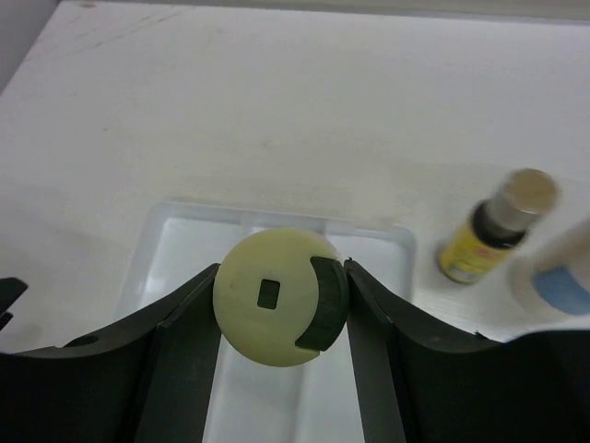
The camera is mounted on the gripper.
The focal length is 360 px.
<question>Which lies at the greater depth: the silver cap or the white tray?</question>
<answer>the white tray</answer>
